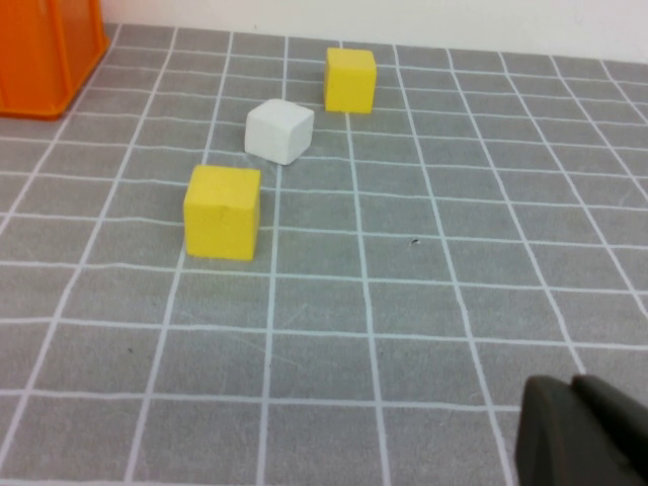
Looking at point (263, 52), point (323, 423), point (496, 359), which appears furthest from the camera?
point (263, 52)

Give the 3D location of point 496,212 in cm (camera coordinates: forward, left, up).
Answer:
(39.2, -11.1, 2.8)

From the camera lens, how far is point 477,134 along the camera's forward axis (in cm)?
46.9

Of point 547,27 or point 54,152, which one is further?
point 547,27

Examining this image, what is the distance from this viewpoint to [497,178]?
0.423m

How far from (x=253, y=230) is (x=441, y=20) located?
14.20 inches

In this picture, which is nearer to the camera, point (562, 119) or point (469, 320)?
point (469, 320)

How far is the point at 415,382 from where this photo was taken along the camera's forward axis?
0.282 meters

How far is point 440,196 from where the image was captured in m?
0.399

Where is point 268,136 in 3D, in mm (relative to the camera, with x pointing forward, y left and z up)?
(401, 34, 78)

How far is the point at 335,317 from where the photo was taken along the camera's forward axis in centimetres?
30.7

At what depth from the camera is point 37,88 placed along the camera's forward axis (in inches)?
16.03

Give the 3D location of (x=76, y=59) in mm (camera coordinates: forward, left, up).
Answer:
(441, 174, 140)

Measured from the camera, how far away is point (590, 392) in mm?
106

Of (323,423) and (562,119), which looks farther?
(562,119)

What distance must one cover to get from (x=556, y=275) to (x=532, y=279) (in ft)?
0.052

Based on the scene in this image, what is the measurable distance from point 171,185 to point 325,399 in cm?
18.1

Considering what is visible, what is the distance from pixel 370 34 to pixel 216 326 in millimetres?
388

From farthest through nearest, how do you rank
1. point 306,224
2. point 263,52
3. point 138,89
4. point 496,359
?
point 263,52 > point 138,89 > point 306,224 > point 496,359

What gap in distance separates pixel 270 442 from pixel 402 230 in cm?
16.4

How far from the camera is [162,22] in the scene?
56.6 centimetres

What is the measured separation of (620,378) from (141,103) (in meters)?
0.361

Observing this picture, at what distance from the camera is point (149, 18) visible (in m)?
0.564
